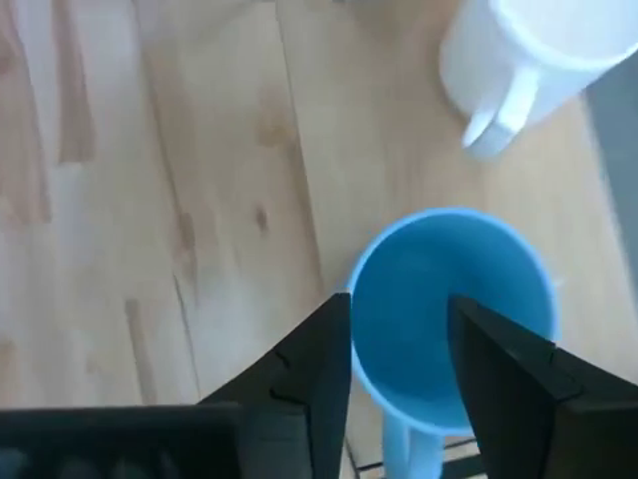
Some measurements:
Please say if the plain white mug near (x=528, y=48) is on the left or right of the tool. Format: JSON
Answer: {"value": "right"}
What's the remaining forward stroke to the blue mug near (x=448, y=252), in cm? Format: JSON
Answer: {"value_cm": 10.2}
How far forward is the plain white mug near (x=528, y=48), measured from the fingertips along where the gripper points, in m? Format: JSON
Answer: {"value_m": 0.116}
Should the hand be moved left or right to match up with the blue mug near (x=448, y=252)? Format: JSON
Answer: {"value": "right"}
